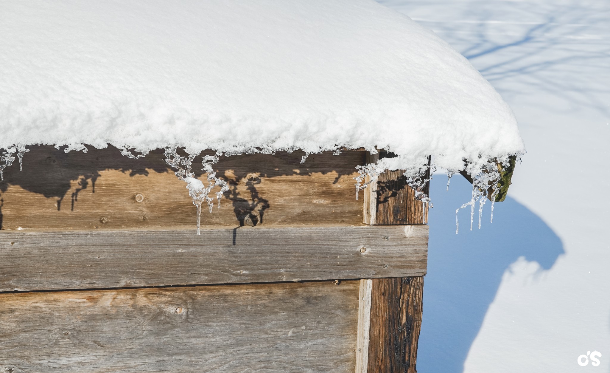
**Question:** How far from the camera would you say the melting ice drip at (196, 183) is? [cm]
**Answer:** Looks like 125.0 cm.

